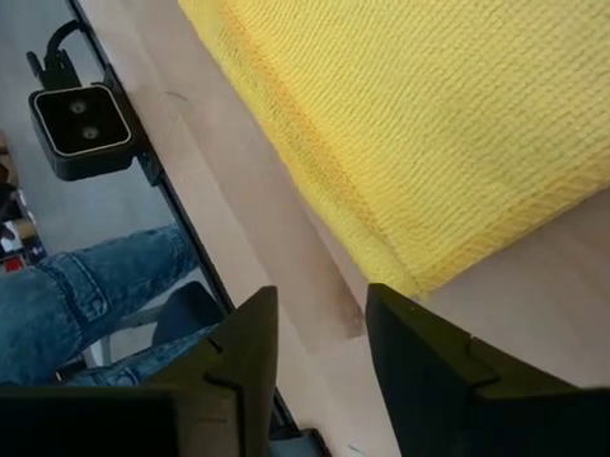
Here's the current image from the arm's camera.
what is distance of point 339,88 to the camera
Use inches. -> 5.2 in
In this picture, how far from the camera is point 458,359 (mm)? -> 67 mm
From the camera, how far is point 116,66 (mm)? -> 253 mm
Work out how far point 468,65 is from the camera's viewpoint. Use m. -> 0.102 m
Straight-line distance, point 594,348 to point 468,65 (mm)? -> 75 mm
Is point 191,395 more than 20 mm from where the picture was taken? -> yes
